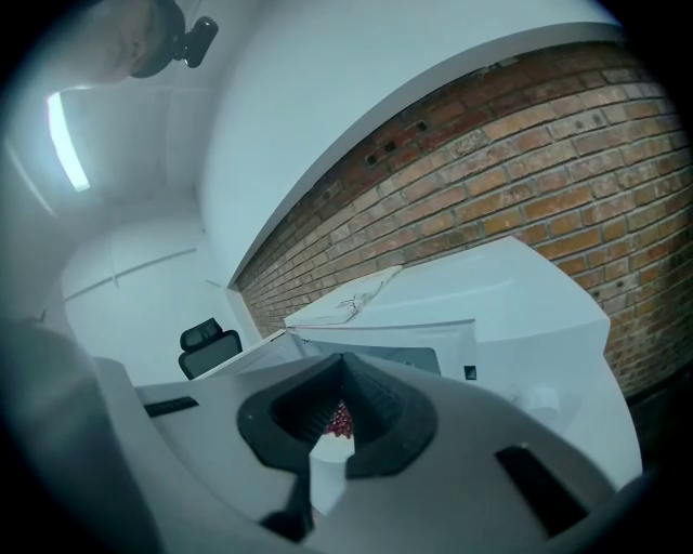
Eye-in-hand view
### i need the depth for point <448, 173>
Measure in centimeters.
38.4 cm

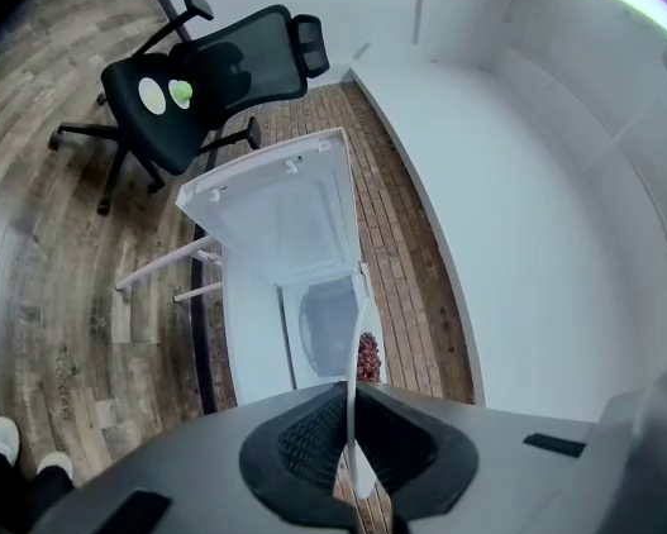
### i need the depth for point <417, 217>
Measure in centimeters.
98.5 cm

